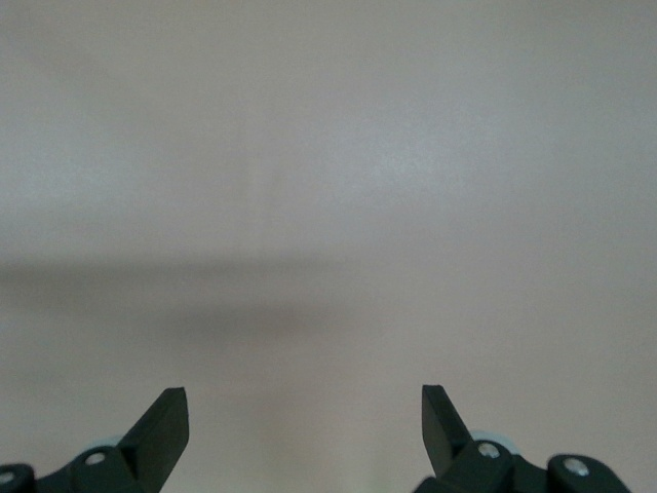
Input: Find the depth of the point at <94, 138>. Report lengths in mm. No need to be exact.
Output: 616 millimeters
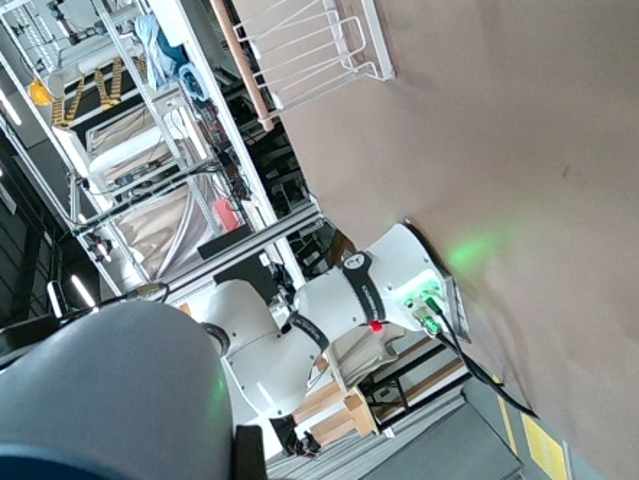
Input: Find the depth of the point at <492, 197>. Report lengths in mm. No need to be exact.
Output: 717 millimeters
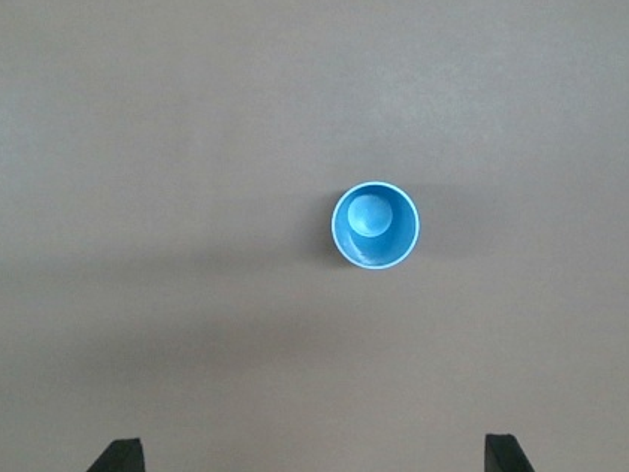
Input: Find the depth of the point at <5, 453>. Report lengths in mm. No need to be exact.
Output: 681 millimeters
